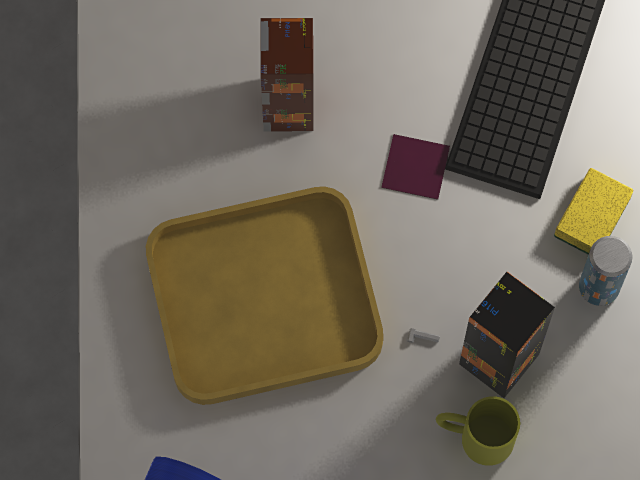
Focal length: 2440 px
[request] is the hex key at pixel (421, 335) further away than 7 m from cam
Yes or no?
[reply] No.
[request] The hex key at pixel (421, 335) from the tray at pixel (264, 295), distance?
[reply] Approximately 0.21 m.
[request] the depth at the point at (435, 264)?
[reply] Approximately 3.14 m.
[request] What is the direct line distance between the box at pixel (287, 74) and the point at (337, 353)?
[reply] Approximately 0.37 m.
